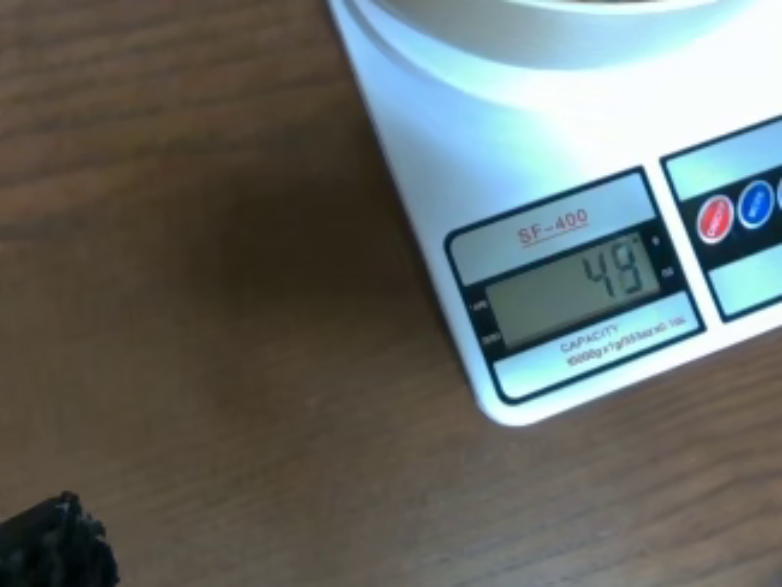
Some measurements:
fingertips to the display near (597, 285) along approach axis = 144 millimeters
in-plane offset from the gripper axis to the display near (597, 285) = right 39 millimeters; down 35 millimeters
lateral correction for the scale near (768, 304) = right
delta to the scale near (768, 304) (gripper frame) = right 94 millimeters; down 42 millimeters; forward 145 millimeters
